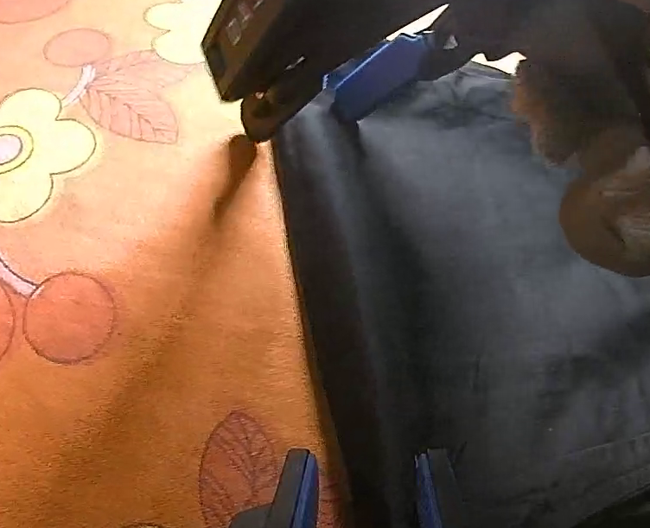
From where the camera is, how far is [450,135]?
0.721 ft

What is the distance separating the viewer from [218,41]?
123mm

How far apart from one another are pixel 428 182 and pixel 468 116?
2.09 inches

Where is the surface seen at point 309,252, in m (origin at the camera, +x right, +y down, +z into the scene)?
(-0.005, -0.004, 0.174)

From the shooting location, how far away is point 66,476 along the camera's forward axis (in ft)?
0.378

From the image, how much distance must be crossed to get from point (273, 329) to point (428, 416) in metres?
0.052

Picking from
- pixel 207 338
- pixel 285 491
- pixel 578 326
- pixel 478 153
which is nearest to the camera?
pixel 285 491

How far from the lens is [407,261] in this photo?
6.94 inches

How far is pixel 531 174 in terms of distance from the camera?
0.723 feet

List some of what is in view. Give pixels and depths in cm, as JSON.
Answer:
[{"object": "orange flowered cloth", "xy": [33, 273], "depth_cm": 14.5}]

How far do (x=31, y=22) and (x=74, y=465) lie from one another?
215 mm

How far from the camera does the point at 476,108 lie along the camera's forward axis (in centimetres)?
23.3

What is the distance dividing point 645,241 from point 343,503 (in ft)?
0.326

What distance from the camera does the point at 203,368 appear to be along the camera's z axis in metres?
0.145

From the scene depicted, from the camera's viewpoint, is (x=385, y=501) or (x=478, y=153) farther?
(x=478, y=153)

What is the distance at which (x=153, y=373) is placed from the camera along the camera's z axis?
0.139 metres

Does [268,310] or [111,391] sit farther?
[268,310]

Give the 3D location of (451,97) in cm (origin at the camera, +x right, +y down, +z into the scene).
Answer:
(5.7, -7.8, 23.3)
